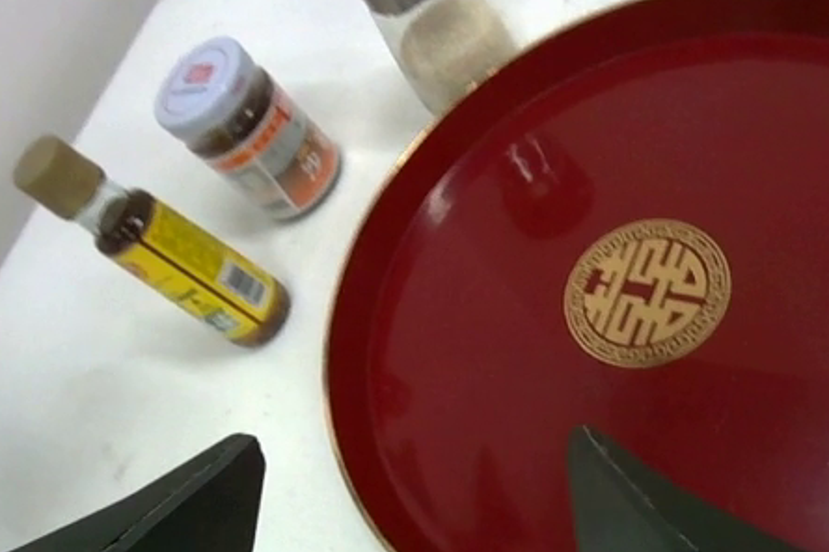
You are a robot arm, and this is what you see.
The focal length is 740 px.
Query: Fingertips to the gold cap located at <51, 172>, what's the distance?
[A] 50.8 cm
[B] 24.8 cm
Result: B
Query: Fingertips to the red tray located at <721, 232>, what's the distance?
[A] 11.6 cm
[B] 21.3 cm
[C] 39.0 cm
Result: B
